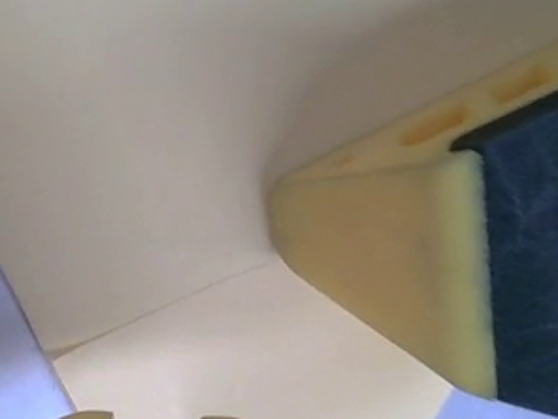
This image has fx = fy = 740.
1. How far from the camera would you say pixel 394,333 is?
~112 mm
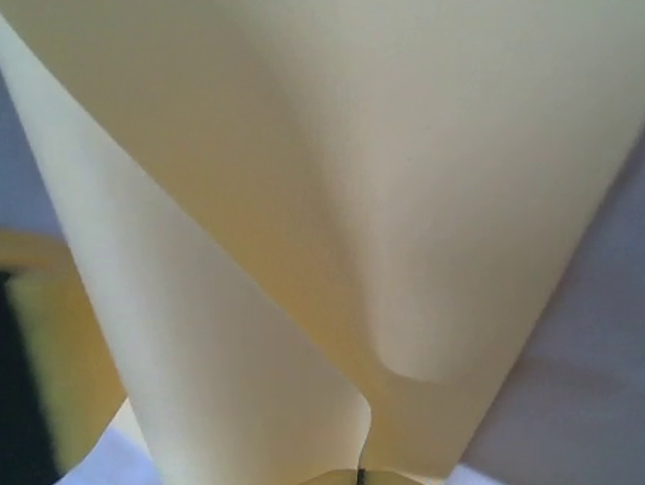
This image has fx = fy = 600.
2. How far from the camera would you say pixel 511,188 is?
~84 mm
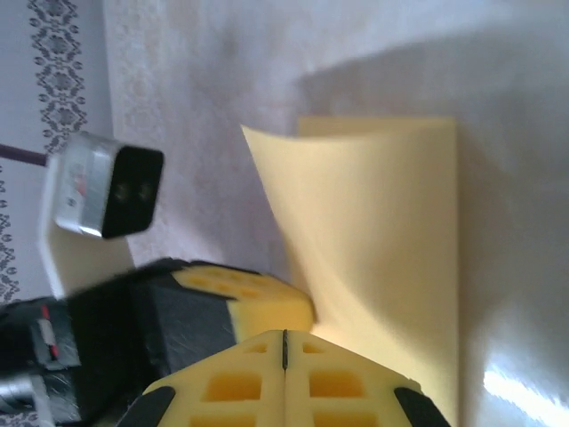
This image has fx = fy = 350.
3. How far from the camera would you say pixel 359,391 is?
~67 mm
